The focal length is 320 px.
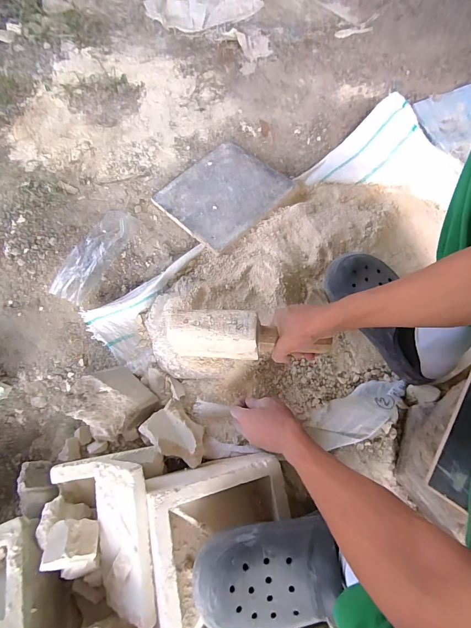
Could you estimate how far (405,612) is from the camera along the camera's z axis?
0.721ft

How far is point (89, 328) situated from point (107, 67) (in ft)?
2.54

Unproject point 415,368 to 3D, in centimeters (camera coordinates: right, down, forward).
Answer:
(30.2, 9.2, 54.4)

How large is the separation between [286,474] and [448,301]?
37.5 centimetres

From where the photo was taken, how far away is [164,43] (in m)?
0.92

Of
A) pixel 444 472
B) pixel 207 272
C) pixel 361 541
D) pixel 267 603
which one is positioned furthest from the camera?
pixel 207 272

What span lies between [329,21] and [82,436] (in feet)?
4.14

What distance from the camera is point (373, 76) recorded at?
85.2cm

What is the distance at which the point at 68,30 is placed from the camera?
3.164 ft

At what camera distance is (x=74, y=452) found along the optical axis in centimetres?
58.0

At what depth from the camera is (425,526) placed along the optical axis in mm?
260

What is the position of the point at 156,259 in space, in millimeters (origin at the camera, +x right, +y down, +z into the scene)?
(-175, -122, 720)

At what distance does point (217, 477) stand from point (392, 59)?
3.575ft

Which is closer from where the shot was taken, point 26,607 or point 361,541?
point 361,541

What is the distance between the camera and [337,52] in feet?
2.94

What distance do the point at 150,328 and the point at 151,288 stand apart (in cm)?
10.3

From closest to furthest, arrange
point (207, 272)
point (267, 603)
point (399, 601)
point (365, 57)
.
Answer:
point (399, 601) → point (267, 603) → point (207, 272) → point (365, 57)

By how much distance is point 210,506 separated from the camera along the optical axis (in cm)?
45.1

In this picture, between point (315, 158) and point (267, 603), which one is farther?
point (315, 158)

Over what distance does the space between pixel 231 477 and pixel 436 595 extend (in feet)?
0.94

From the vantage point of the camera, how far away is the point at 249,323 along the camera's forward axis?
1.574 ft

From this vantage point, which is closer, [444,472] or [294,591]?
[294,591]

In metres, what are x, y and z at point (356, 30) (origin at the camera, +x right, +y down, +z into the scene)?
(0.346, -0.814, 0.929)
